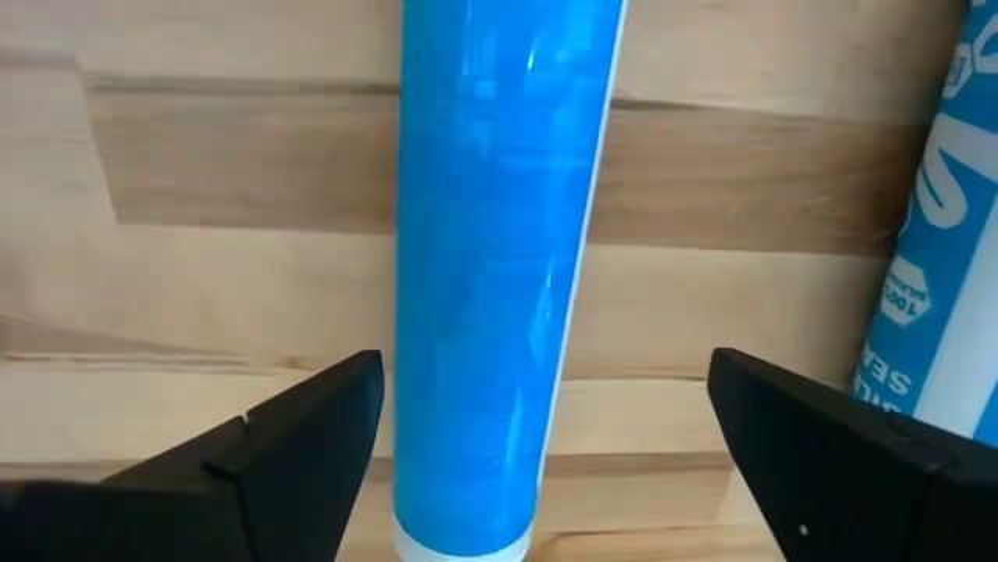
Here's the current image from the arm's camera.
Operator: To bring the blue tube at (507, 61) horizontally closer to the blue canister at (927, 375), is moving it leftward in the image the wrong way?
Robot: Yes.
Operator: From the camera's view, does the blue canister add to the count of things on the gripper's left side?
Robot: No.
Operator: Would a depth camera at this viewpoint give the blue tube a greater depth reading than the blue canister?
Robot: No.
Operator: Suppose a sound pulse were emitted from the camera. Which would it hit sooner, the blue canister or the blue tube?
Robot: The blue tube.
